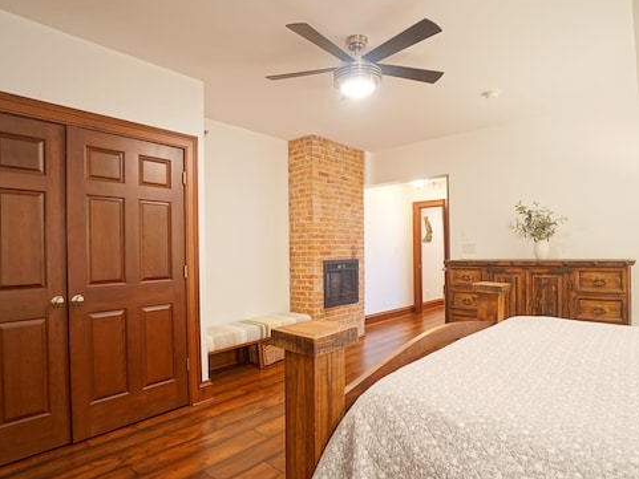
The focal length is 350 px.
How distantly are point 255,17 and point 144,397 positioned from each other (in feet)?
8.51

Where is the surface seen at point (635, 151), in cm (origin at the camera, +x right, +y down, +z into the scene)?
(288, -79, 309)

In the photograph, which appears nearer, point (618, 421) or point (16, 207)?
point (618, 421)

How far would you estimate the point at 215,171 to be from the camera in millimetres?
3864

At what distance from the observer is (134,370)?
98.4 inches

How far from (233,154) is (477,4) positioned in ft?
9.11

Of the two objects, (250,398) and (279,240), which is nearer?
(250,398)

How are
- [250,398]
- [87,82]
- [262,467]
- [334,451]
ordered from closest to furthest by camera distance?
1. [334,451]
2. [262,467]
3. [87,82]
4. [250,398]

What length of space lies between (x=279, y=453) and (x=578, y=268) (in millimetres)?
2773

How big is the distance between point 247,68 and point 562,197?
3.21m

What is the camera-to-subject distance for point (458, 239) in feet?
13.8

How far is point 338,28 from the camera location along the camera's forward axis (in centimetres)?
220

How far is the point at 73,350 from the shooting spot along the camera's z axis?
2.27 metres

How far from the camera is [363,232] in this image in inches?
193

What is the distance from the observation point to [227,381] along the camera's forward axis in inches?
129

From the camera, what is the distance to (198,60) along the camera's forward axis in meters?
2.63

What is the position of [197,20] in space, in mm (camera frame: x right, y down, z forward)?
(-712, -1288, 2182)

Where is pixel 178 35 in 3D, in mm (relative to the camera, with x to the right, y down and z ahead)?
(-876, -1281, 2331)

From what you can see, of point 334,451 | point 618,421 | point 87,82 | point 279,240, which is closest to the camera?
point 618,421

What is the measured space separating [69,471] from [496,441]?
2.32 m

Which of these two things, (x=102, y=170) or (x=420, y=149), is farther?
(x=420, y=149)

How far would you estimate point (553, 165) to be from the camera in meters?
3.53

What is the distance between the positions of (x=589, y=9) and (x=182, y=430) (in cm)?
358
